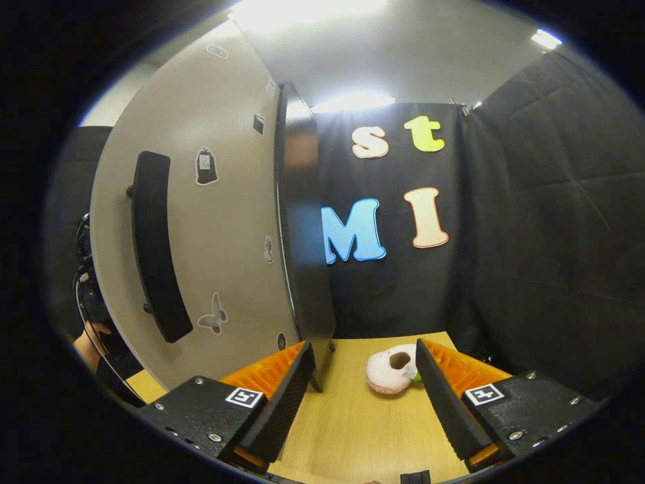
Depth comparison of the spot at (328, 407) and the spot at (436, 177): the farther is the spot at (436, 177).
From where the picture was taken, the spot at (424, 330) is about 813 millimeters away.
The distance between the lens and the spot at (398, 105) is 974 millimeters.
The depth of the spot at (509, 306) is 520 millimeters.
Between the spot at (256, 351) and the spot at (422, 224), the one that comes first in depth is the spot at (256, 351).
